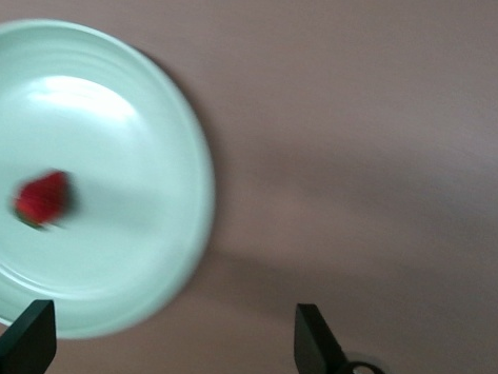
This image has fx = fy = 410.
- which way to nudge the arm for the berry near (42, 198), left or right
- Left
